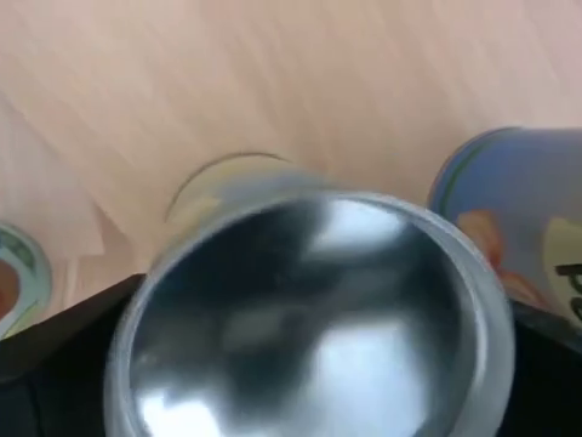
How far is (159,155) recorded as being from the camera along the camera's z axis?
14.3 cm

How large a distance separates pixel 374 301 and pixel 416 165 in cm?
10.5

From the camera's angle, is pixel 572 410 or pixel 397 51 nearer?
pixel 572 410

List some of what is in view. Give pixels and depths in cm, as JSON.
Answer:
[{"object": "silver-topped can", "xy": [309, 317], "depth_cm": 7.3}]

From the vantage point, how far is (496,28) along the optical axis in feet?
0.528

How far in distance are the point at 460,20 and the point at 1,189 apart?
0.695 feet

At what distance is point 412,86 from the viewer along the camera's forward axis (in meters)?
0.159

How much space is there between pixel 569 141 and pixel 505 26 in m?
0.063

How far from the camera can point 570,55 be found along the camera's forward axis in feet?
0.553

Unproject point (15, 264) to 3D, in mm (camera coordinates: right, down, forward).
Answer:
(-120, 20, 161)

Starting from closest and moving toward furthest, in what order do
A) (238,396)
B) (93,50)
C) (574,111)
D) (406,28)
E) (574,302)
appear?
(238,396) < (574,302) < (93,50) < (406,28) < (574,111)

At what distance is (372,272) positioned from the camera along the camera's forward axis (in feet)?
0.243

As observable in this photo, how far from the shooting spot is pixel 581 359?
69mm

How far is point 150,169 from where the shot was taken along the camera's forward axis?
0.471 ft

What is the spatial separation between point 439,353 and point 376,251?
0.023 metres

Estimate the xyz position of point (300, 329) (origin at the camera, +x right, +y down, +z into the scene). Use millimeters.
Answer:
(2, 20, 73)

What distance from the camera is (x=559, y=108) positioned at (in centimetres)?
17.3

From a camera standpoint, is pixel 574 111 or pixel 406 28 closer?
pixel 406 28
